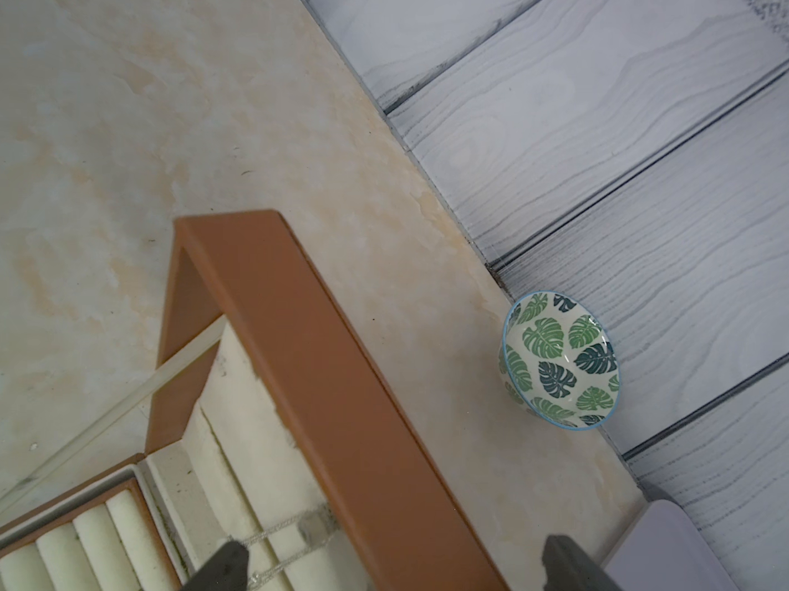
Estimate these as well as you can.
Input: lateral delta fingertips to the leaf-patterned bowl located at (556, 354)
Output: 0.158m right
Input: Compute the depth of the leaf-patterned bowl in camera coordinates.
Output: roughly 0.367m
